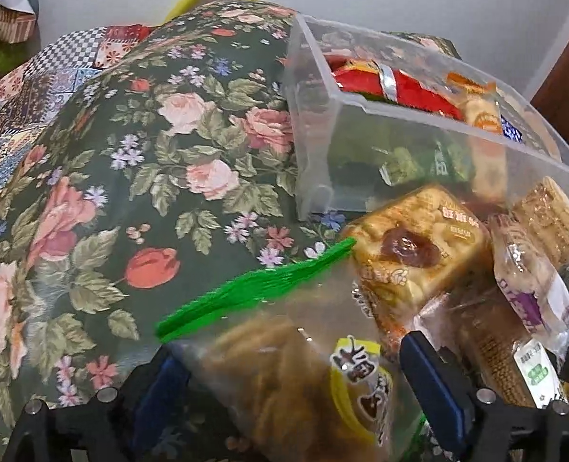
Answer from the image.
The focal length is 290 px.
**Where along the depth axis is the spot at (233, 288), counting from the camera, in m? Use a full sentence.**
In this image, the depth of the spot at (233, 288) is roughly 0.09 m.

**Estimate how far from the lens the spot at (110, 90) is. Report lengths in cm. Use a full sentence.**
Measured from the camera, the spot at (110, 90) is 19 cm away.

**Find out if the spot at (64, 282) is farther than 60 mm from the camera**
Yes.

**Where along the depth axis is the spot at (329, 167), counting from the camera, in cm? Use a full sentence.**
The spot at (329, 167) appears at a camera distance of 13 cm.

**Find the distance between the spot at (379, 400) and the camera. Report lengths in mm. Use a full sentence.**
The estimated depth of the spot at (379, 400) from the camera is 75 mm.

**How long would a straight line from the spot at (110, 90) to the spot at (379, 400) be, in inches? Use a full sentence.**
The 3D distance between the spot at (110, 90) and the spot at (379, 400) comes to 11 in.

